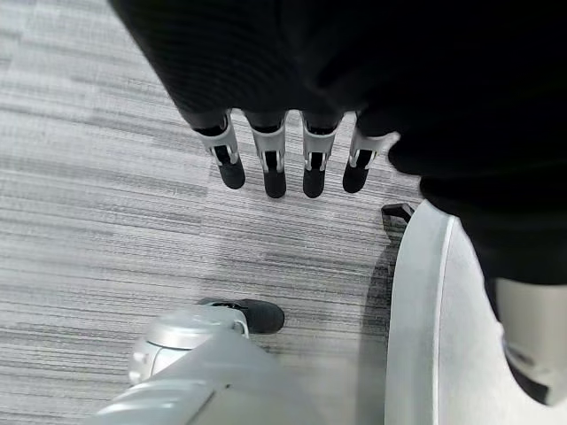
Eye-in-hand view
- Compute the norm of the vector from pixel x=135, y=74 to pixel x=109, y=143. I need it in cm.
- Close to 15.9 cm.
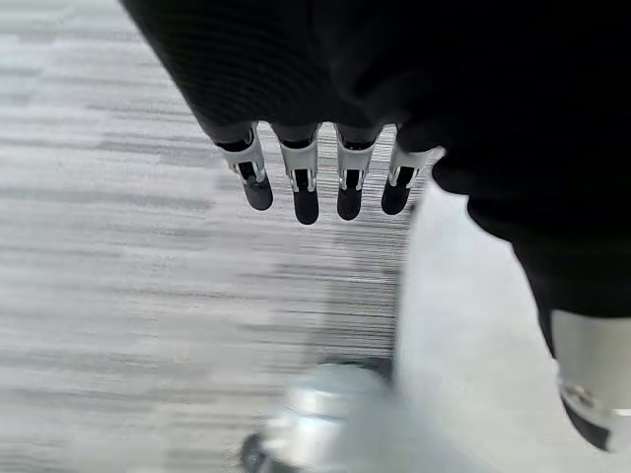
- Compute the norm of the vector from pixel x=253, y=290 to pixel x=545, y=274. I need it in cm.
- Close to 54.1 cm.
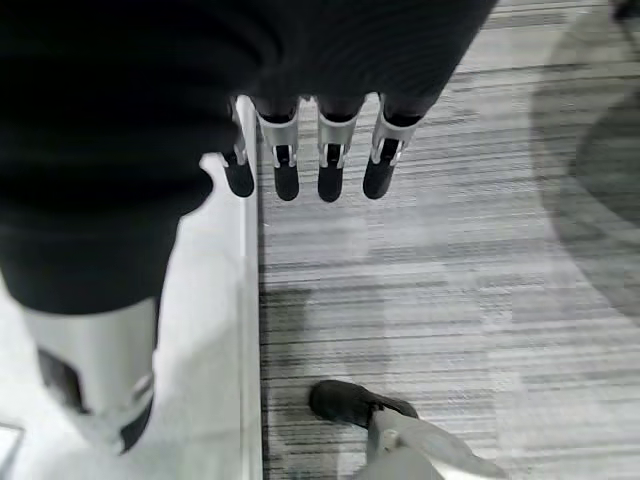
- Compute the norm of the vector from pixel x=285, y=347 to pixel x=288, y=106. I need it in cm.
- Close to 51.6 cm.
